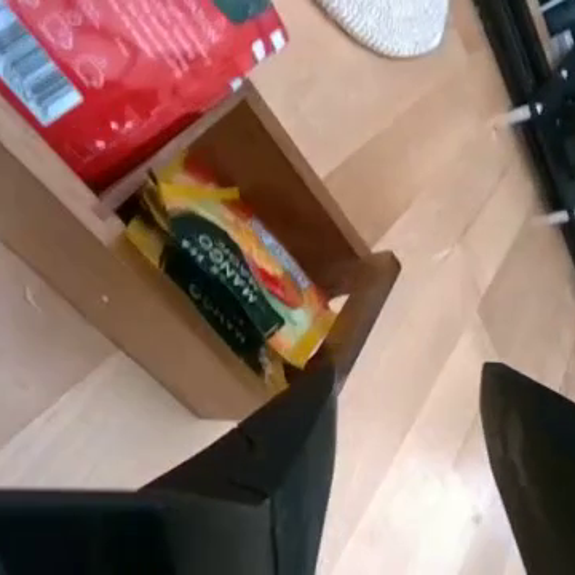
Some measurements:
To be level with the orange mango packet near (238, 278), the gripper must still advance 41 mm.
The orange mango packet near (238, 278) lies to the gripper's left.
